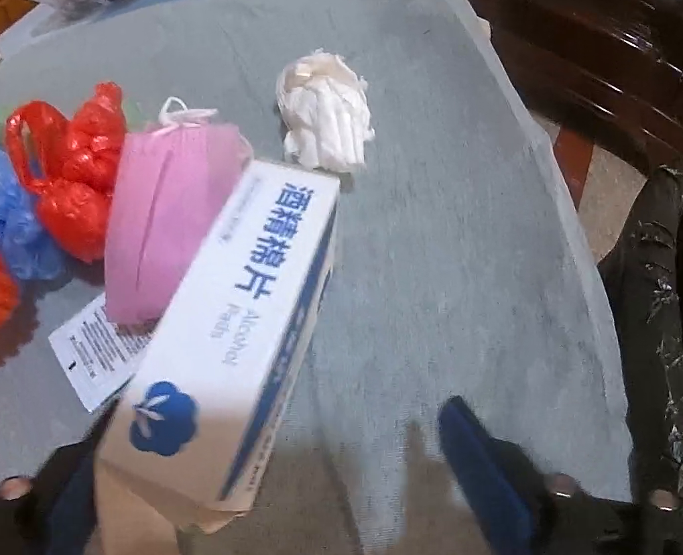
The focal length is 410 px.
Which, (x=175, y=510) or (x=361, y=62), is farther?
(x=361, y=62)

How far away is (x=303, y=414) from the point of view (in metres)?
0.14

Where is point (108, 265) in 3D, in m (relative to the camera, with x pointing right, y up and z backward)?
(-0.087, 0.005, -0.137)

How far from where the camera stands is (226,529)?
0.12 metres

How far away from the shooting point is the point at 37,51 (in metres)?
0.36

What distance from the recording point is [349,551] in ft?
0.38

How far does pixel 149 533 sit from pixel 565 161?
119.4cm

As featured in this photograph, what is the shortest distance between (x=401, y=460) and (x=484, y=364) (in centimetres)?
4.8

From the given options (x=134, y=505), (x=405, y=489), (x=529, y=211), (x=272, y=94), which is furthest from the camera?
(x=272, y=94)

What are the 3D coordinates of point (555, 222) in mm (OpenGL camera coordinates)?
(97, 24, -166)

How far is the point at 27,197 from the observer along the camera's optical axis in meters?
0.14

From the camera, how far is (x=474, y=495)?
0.08 metres

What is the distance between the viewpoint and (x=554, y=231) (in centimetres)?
16.5

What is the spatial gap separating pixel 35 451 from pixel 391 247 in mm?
182

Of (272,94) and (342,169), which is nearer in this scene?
(342,169)

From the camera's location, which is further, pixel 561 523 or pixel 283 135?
pixel 283 135

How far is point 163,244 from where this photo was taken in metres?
0.14

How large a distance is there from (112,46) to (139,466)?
1.394 ft

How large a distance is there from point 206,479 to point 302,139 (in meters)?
0.16

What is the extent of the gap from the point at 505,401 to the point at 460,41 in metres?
0.24

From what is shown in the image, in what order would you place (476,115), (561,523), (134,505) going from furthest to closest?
(476,115) → (134,505) → (561,523)

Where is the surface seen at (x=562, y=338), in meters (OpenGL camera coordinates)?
(0.088, -0.023, -0.145)

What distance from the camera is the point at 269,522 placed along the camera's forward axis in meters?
0.12
